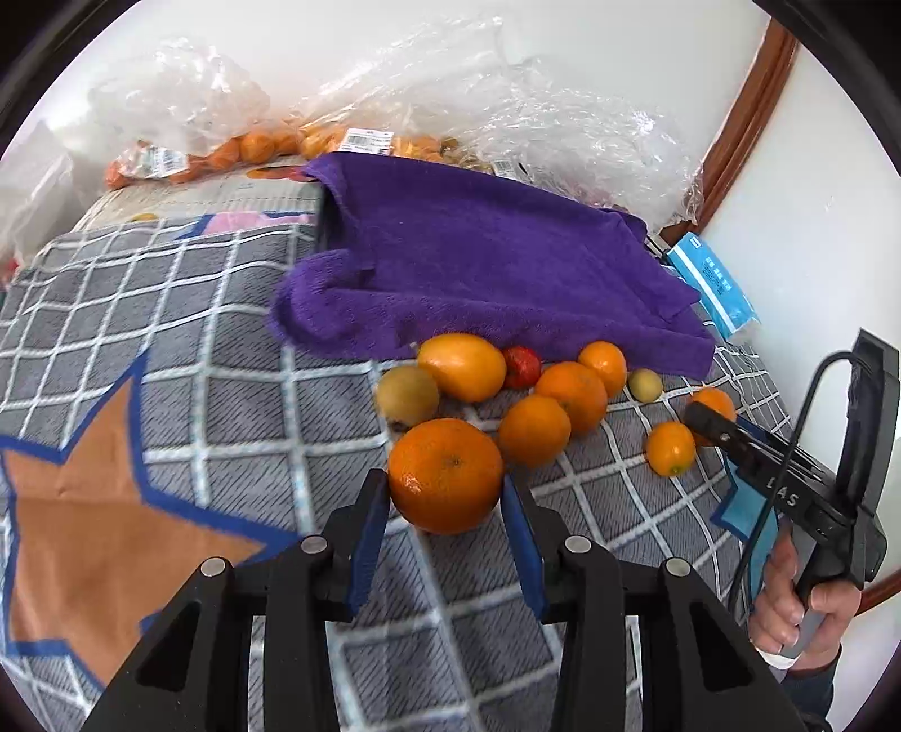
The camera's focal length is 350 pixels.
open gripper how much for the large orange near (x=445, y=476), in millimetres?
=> The span of the large orange near (x=445, y=476) from edge to edge is 38 mm.
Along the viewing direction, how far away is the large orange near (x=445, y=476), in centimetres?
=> From the lens, the large orange near (x=445, y=476) is about 10.6 cm away.
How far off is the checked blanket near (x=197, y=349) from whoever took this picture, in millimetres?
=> The distance between the lens and the checked blanket near (x=197, y=349) is 133 mm.
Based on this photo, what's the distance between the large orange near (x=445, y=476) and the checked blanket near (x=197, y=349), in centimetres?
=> A string stretched from the large orange near (x=445, y=476) to the checked blanket near (x=197, y=349) would measure 12.8 cm.
